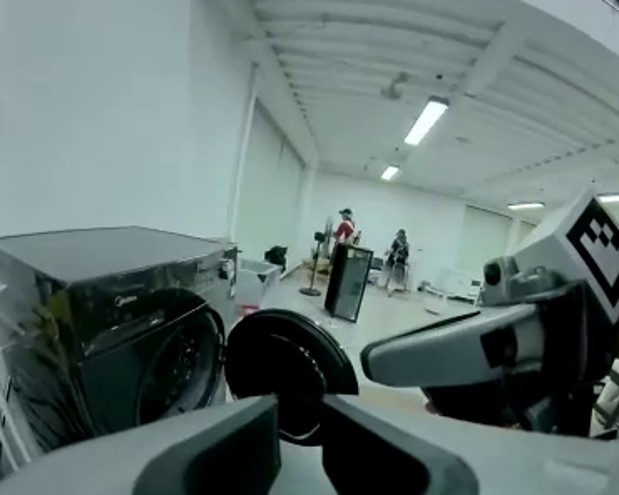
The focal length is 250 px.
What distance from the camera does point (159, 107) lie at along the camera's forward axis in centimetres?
120.1

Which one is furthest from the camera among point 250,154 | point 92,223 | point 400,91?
point 250,154

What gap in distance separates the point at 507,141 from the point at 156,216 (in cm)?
396.5

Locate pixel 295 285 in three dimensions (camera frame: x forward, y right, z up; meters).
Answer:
(4.585, -0.260, -0.693)

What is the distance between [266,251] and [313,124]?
7.372 ft

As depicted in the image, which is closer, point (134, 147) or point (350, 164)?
point (134, 147)

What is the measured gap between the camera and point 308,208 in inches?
222.88

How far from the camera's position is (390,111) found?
3029 millimetres

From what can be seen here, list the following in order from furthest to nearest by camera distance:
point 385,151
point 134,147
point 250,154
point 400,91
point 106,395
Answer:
point 385,151
point 250,154
point 400,91
point 134,147
point 106,395

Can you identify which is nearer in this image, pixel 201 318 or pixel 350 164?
pixel 201 318

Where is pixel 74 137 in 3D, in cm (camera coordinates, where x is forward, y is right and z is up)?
(76.0, -94.1, 47.5)

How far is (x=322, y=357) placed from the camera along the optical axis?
61.9 centimetres

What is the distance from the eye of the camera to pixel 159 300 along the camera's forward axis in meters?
0.46

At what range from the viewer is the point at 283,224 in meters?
4.82

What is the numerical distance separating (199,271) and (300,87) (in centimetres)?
310.5

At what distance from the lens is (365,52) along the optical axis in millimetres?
2027

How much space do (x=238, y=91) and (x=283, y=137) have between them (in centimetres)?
194.7

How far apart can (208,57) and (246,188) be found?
63.56 inches

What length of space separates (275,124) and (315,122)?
773mm

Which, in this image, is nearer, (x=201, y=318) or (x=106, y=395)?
(x=106, y=395)

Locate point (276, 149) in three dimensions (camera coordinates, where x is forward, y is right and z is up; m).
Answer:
(3.734, -0.484, 1.498)

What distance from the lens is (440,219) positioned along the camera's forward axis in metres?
5.48

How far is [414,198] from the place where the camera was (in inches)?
218.17
